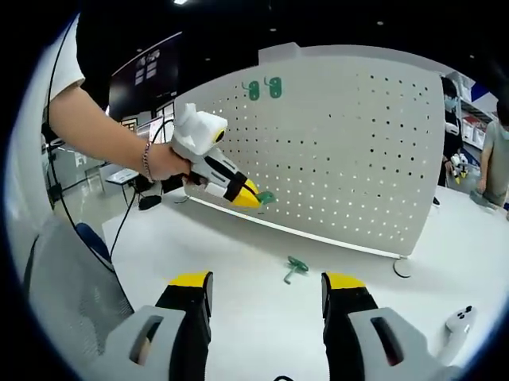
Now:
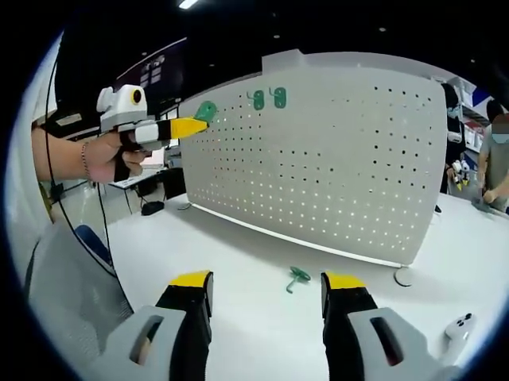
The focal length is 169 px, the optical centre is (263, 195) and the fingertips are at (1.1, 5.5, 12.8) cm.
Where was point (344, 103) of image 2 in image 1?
[340, 93]
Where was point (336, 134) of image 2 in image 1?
[332, 123]
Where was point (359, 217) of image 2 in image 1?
[356, 207]
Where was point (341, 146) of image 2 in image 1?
[338, 135]
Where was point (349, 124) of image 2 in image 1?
[345, 113]
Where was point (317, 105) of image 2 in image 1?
[313, 94]
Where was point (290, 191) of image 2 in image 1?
[287, 181]
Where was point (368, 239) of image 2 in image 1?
[366, 229]
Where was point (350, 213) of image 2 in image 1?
[347, 202]
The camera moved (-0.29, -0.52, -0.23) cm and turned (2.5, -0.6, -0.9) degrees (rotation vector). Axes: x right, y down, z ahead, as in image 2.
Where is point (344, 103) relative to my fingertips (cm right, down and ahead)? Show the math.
Same point in image 1: (340, 93)
Lens distortion: too large to triangulate
Estimated depth ≈ 23.1 cm
Right of the camera ≈ 13.7 cm
Down from the camera ≈ -15.5 cm
From the fingertips = (right, down, depth) − fingertips = (13.7, -15.5, 23.1) − (1.1, 5.5, 12.8) = (12.6, -21.0, 10.3) cm
Would the fingertips close on that exact spot? no
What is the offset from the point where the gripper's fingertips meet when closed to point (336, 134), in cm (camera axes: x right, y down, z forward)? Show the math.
Same point in image 1: (332, 123)
Lens distortion: too large to triangulate
Estimated depth ≈ 26.0 cm
Right of the camera ≈ 12.5 cm
Down from the camera ≈ -10.5 cm
From the fingertips = (right, down, depth) − fingertips = (12.5, -10.5, 26.0) − (1.1, 5.5, 12.8) = (11.4, -16.0, 13.2) cm
Would the fingertips close on that exact spot? no
